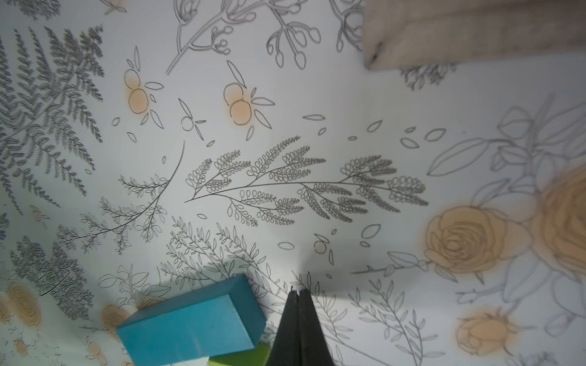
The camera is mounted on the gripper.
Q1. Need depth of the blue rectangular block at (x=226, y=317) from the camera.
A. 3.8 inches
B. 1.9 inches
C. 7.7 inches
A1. A

